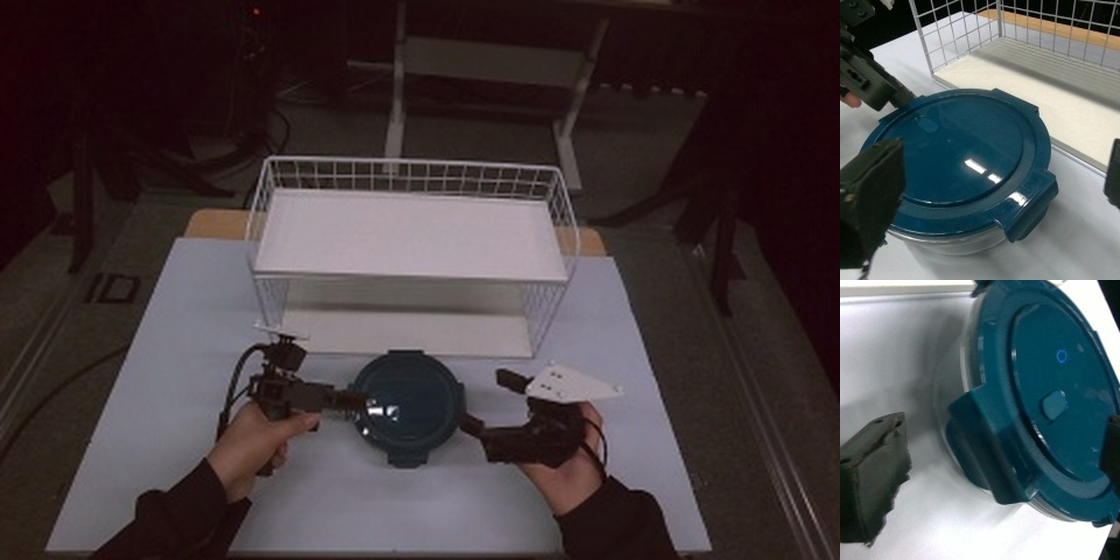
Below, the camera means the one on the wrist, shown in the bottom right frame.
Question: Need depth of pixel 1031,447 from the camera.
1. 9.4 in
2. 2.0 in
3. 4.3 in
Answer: 3.

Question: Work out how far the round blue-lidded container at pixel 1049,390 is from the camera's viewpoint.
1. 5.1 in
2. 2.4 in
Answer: 1.

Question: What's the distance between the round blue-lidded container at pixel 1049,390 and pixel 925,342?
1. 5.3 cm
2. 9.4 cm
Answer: 2.

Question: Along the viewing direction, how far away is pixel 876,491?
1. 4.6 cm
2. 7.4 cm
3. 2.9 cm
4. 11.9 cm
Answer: 2.

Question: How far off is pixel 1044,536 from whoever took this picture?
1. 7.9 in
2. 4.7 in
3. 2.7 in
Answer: 1.

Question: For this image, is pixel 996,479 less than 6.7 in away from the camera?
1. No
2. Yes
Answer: 2.

